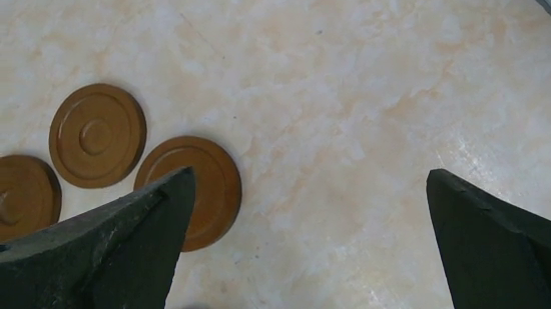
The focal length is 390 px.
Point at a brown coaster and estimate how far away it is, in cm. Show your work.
Location: (98, 127)
Opposite edges: (97, 84), (97, 187)
Apparent span = 187 - 84 = 103 px
Physical span ≈ 10.6 cm
Distance from the camera = focal length × physical span / apparent span = 390 × 10.6 / 103 = 40.1 cm
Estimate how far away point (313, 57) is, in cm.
37.5
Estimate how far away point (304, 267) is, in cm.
35.0
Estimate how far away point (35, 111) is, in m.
0.43
